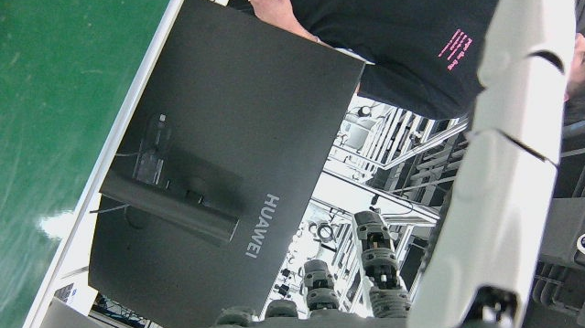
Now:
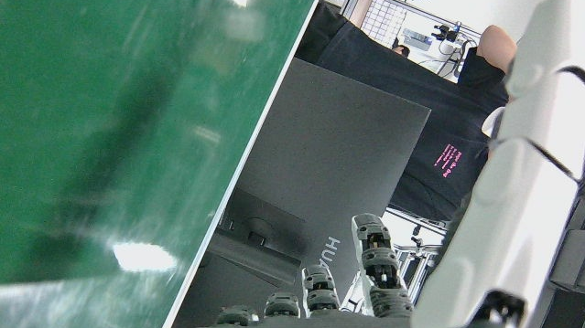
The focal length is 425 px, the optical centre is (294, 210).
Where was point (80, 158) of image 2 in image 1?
out of view
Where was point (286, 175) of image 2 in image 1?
[221, 131]
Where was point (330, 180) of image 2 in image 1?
[268, 135]
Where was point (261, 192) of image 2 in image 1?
[196, 149]
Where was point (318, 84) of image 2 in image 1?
[252, 33]
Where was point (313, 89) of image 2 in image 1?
[247, 39]
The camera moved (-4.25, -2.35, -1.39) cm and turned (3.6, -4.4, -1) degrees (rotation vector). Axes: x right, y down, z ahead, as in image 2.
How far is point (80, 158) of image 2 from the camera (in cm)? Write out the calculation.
In image 1: out of view, so can't triangulate
Depth ≈ 10.8 cm
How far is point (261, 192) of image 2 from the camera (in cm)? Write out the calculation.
In image 1: (196, 149)
Lens distortion: small
Without the rotation = (196, 149) rotated by (-3.6, 4.4, 1) degrees = (231, 175)
Disparity in x = 231 - 261 = -30 px
Pixels from centre = 231 - 294 = -63 px
Depth = (focal length * move right - pixels from centre * move ahead) / disparity = (425 * (-4.25) - (-63) * (-1.39)) / (-30) = (-1806.25 - 87.57) / (-30) = -1893.82 / (-30) = 63.1 cm
